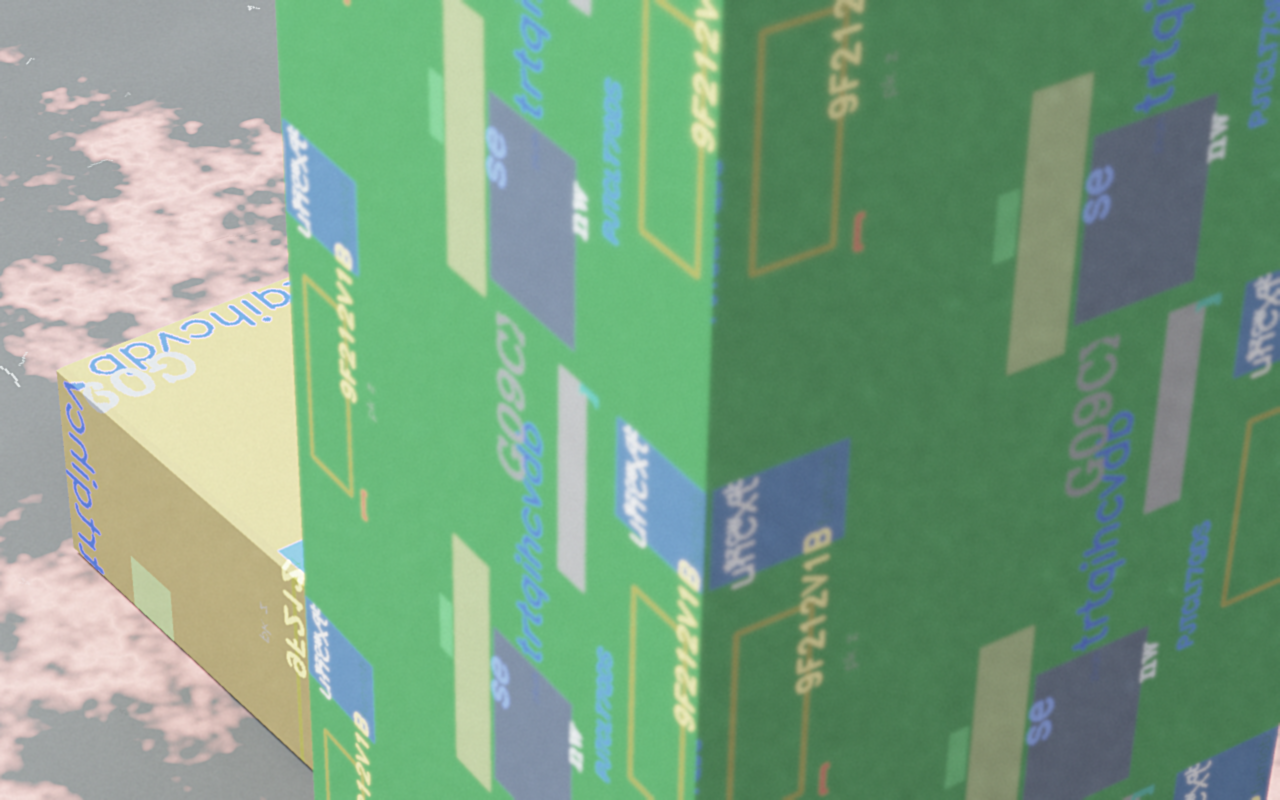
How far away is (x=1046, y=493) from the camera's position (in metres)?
0.29

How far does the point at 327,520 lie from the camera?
13.18 inches

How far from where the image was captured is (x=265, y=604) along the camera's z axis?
1.370ft

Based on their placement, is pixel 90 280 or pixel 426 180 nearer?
pixel 426 180

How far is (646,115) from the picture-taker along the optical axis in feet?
0.84

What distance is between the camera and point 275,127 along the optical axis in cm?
55.1

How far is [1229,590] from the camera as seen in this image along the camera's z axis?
1.036 ft

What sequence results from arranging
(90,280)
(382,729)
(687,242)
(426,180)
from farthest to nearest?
(90,280) > (382,729) > (426,180) > (687,242)

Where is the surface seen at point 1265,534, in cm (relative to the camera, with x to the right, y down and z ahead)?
(5.7, 1.2, 31.5)

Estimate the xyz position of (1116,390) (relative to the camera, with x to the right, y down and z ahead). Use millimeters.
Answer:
(40, -1, 291)

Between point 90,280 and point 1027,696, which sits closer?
point 1027,696

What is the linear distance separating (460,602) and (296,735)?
11.5 centimetres

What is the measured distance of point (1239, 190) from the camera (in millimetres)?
287

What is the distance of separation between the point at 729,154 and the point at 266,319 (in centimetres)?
20.8

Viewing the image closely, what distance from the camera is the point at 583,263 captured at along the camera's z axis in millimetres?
273

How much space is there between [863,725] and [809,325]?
0.04 meters

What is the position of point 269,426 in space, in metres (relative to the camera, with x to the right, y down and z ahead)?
(-0.046, 0.003, 0.432)

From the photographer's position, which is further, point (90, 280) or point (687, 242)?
point (90, 280)

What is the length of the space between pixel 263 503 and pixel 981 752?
0.14m

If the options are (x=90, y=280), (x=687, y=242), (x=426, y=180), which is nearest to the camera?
(x=687, y=242)

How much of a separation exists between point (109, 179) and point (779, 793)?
0.27 m

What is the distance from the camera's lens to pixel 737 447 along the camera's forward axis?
0.878 ft

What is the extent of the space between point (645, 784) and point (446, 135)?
0.06m
